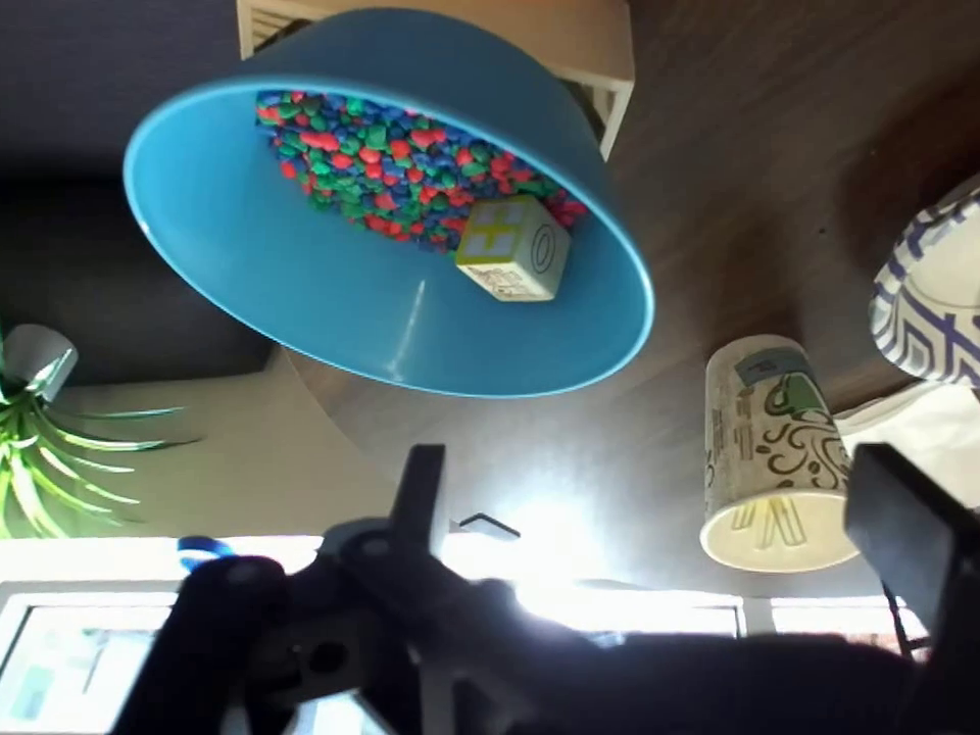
### In terms of width, is the cube at <510, 251> smaller than 2.1 centimetres? (Y/N)
N.

### Which side of the image would the cube at <510, 251> move toward on its way to the dish at <940, 316>, the left or the right?
Right.

### To get the cube at <510, 251> over to the dish at <940, 316>, would it have to move closer to the camera or farther from the camera?
Farther.

